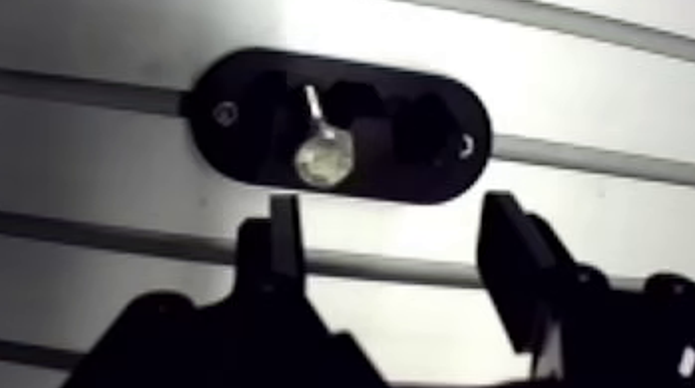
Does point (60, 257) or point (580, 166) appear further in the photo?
point (580, 166)

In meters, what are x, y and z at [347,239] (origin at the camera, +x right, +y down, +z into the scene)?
(0.000, 0.016, 0.272)

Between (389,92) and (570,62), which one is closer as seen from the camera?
(389,92)

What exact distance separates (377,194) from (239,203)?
4.7 cm

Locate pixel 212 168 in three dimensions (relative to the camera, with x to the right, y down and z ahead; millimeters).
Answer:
(-46, -9, 257)

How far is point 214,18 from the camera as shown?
246 millimetres

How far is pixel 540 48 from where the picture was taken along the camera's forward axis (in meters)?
0.270

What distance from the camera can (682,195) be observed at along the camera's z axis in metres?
0.297

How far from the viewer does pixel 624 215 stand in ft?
0.961

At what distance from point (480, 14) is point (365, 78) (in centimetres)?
5.3

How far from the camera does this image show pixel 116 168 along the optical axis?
0.822 feet

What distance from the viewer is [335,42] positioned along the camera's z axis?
25.5cm

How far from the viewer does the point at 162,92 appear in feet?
0.829

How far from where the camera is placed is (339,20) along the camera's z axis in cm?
25.4

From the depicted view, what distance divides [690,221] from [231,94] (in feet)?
0.646

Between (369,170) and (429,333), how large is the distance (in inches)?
3.08

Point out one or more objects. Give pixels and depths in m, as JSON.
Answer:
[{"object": "silver bolt", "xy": [317, 154], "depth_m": 0.206}, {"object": "black oval holder", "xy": [241, 124], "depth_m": 0.244}]
